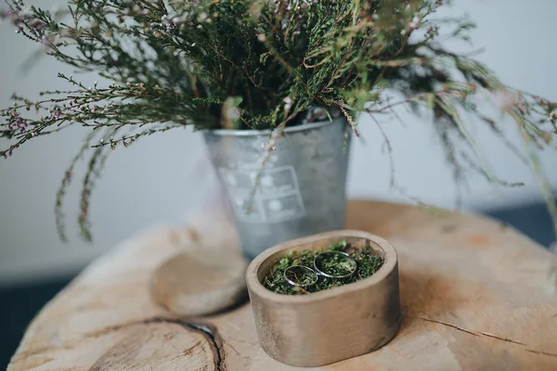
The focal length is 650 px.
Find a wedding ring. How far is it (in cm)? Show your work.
Location: (338, 260)
Edge pixels: (314, 262), (356, 265)
Span in the image = √((356 - 314)² + (265 - 262)²) = 42 px
True span ≈ 2.2 cm
Distance = focal length · true span / span in the image = 650 · 2.2 / 42 = 34.0 cm
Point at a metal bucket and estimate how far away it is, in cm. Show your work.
Location: (283, 180)
Edge pixels: (226, 189), (346, 172)
Span in the image = √((346 - 226)² + (189 - 172)²) = 121 px
True span ≈ 7.1 cm
Distance = focal length · true span / span in the image = 650 · 7.1 / 121 = 38.1 cm
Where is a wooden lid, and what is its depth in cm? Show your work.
Location: (200, 282)
Edge pixels: (150, 289), (244, 274)
Span in the image = √((244 - 150)² + (289 - 274)²) = 95 px
True span ≈ 5.8 cm
Distance = focal length · true span / span in the image = 650 · 5.8 / 95 = 39.7 cm
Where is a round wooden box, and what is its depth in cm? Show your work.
Location: (328, 308)
Edge pixels: (255, 323), (398, 291)
Span in the image = √((398 - 255)² + (323 - 291)²) = 147 px
True span ≈ 6.9 cm
Distance = focal length · true span / span in the image = 650 · 6.9 / 147 = 30.5 cm
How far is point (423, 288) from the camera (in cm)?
36.6
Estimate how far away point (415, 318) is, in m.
0.34
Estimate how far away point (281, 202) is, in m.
0.38
